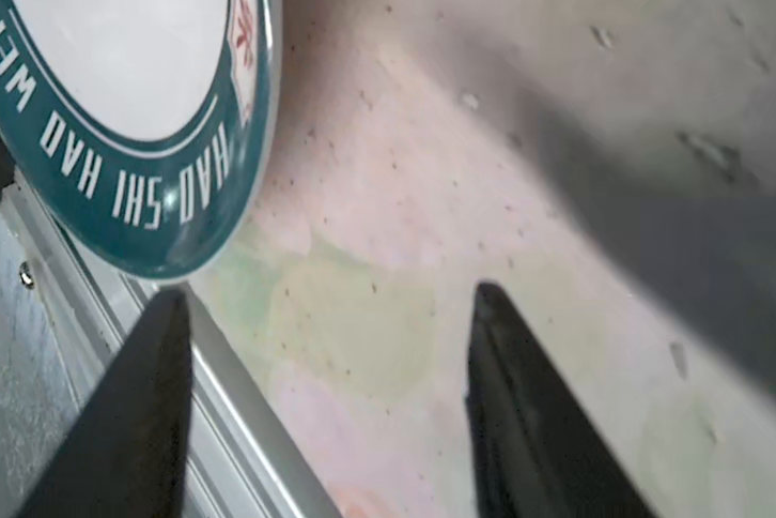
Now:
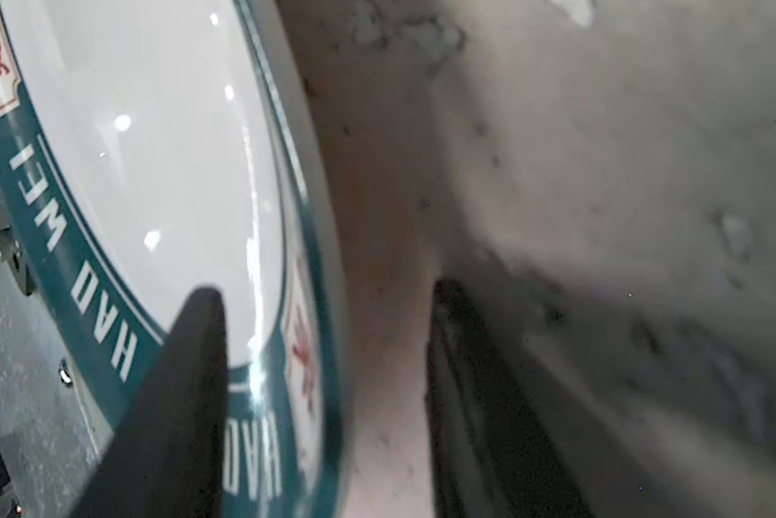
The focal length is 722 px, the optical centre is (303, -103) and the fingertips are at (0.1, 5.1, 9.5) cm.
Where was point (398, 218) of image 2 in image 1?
out of view
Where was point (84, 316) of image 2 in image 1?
[53, 157]
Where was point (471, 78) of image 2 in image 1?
out of view
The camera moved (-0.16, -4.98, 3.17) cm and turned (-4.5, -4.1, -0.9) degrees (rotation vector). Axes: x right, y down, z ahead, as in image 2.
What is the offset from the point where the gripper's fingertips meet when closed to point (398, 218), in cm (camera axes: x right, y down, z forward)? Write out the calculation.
In image 1: out of view, so can't triangulate
Estimated depth ≈ 9.7 cm
Right of the camera ≈ 1.3 cm
Down from the camera ≈ 4.0 cm
From the fingertips = (right, down, depth) - fingertips = (1.3, 4.0, 9.7) - (0.1, 5.1, 9.5) = (1.2, -1.1, 0.2) cm
Would the fingertips close on that exact spot? maybe
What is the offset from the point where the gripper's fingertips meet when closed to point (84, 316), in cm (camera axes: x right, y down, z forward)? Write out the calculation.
In image 1: (53, 157)
Lens distortion: small
With the camera's turn undone = (53, 157) rotated by (4.5, 4.1, 0.9) degrees = (111, 86)
Parallax in y = 86 - 316 = -230 px
Pixels from centre = 86 - (-103) = 189 px
Depth = (focal length × move down - pixels from centre × move ahead) / parallax = (722 × (-4.98) - 189 × 3.17) / (-230) = (-3595.56 - 599.13) / (-230) = -4194.69 / (-230) = 18.2 cm
Right of the camera ≈ -5.6 cm
Down from the camera ≈ 9.8 cm
From the fingertips = (right, down, depth) - fingertips = (-5.6, 9.8, 18.2) - (0.1, 5.1, 9.5) = (-5.7, 4.7, 8.7) cm
Would the fingertips close on that exact spot? no
